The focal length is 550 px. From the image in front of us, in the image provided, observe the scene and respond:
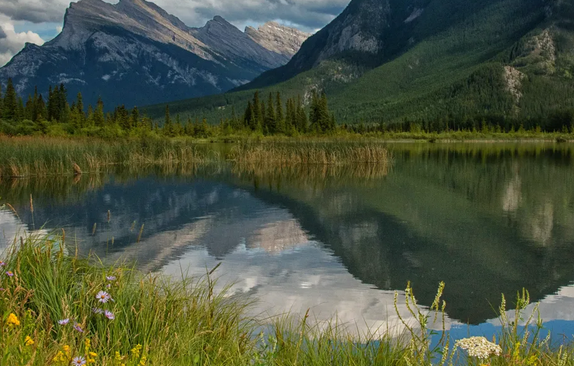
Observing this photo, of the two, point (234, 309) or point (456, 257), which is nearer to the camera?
point (234, 309)

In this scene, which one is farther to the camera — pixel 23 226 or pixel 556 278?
pixel 23 226

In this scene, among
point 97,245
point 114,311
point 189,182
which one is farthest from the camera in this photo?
point 189,182

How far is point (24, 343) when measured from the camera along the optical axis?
14.3 feet

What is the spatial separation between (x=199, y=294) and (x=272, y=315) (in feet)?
5.23

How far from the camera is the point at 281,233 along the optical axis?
1546 centimetres

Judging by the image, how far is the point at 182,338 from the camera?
5610mm

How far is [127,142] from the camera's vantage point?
4649cm

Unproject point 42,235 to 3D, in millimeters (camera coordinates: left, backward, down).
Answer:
(5809, -13358, 1259)

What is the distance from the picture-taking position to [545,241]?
46.7ft

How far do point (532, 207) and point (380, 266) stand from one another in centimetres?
1105

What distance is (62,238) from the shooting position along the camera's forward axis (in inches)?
293

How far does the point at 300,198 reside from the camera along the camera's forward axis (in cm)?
2300

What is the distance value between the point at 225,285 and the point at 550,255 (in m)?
7.69

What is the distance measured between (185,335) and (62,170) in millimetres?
30304

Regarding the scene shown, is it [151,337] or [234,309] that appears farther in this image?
[234,309]

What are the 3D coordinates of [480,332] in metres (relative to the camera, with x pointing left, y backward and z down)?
(-2.70, -7.63, 2.09)

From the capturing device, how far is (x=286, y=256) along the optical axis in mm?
12600

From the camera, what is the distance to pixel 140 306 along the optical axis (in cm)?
627

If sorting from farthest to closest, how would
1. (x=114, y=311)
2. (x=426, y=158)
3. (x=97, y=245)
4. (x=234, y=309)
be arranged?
(x=426, y=158) → (x=97, y=245) → (x=234, y=309) → (x=114, y=311)

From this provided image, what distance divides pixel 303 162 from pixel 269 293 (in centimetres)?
3139

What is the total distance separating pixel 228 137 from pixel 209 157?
3247 centimetres

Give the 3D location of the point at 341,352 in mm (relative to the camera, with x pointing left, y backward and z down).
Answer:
(-508, -5162, 1590)
